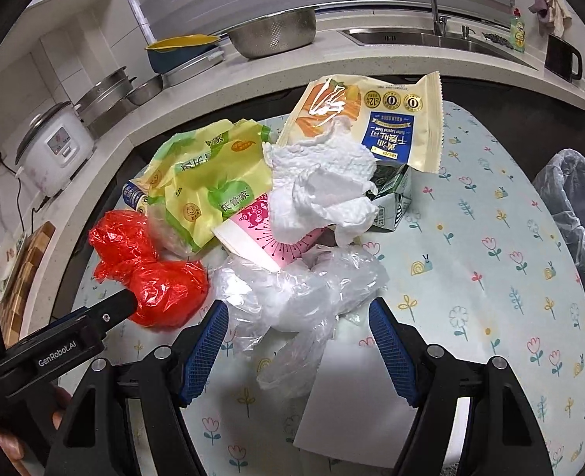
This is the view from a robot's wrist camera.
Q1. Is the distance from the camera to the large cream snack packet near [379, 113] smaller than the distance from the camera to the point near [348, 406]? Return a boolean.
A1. false

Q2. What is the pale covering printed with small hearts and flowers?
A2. A tablecloth.

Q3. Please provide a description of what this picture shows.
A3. The picture shows a black gripper in front of a pile of crumpled plastic bags and colourful packaging on a patterned surface, with a kitchen counter holding metal cookware and a sink behind it.

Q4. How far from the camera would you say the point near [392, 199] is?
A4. around 17.1cm

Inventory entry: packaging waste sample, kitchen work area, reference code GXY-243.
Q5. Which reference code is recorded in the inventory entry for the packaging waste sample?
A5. The recorded reference code is GXY-243.

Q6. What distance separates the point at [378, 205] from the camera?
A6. around 17.4cm

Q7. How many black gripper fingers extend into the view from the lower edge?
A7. Two gripper fingers.

